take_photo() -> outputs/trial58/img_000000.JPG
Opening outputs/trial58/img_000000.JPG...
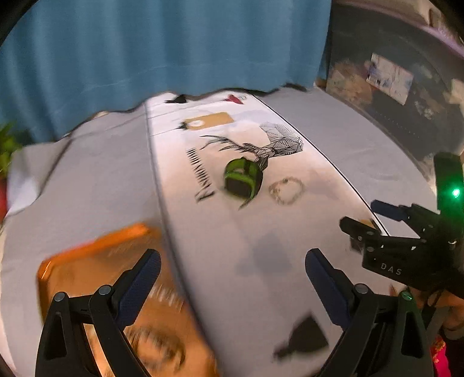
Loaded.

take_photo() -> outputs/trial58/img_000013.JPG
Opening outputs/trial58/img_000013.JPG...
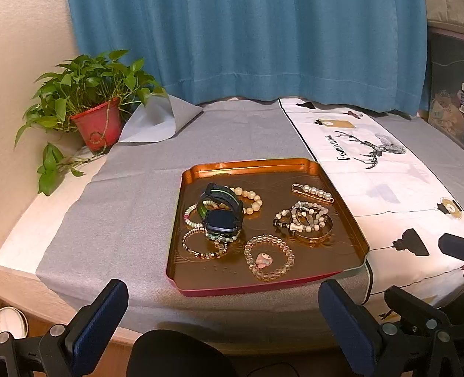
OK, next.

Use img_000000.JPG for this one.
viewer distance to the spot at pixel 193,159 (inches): 13
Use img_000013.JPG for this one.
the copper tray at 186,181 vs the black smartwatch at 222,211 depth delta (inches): 5
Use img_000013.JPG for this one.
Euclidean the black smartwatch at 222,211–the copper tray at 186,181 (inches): 6
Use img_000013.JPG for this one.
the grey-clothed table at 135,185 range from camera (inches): 17
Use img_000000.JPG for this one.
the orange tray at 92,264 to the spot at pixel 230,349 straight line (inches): 8
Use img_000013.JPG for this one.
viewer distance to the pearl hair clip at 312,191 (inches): 14
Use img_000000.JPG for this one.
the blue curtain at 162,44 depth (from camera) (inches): 15
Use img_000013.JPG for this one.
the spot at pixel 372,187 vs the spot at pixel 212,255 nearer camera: spot at pixel 212,255
